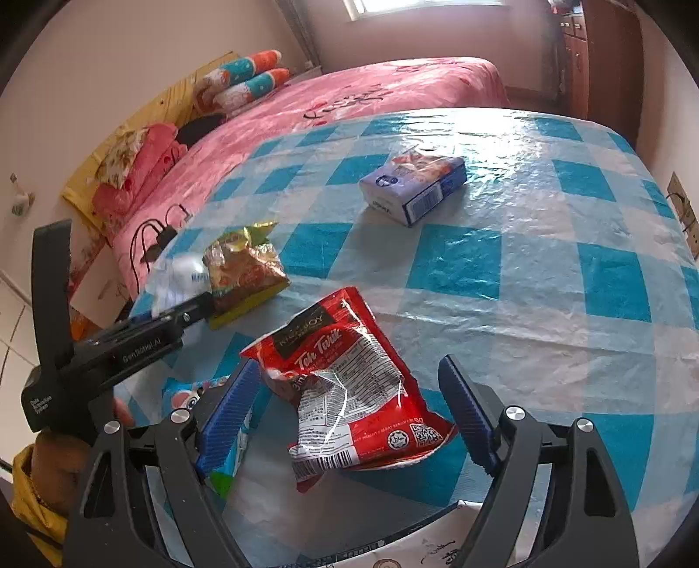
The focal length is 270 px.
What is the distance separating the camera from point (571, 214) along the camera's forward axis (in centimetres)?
14.6

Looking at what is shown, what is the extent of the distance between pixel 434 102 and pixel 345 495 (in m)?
0.792

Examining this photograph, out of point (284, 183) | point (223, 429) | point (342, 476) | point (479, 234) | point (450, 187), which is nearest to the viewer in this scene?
point (223, 429)

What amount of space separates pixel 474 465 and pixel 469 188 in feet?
0.639

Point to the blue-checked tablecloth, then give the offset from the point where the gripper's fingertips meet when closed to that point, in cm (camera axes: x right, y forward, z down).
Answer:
(546,271), offset (11.7, 0.3, -4.7)

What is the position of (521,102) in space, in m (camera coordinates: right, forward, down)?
(1.323, 1.398, -1.454)

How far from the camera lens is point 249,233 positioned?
0.205 metres

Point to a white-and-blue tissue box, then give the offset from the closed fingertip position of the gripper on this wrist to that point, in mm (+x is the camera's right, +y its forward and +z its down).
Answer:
[415,186], offset (43, 46, -108)

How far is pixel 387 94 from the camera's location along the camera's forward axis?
2.182 ft

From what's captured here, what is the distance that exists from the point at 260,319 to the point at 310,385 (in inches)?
3.26

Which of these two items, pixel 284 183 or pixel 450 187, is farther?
pixel 284 183

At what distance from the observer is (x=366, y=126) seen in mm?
327

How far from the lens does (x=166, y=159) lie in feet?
4.083

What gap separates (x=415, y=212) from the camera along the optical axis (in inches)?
7.15

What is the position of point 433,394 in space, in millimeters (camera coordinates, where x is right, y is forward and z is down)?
(40, 121, 52)

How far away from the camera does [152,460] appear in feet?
0.168

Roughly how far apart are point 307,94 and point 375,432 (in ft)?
4.777

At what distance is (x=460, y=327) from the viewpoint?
13.6cm

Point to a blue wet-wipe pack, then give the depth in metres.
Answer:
[239,452], 0.128 metres

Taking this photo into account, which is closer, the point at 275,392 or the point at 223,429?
the point at 223,429
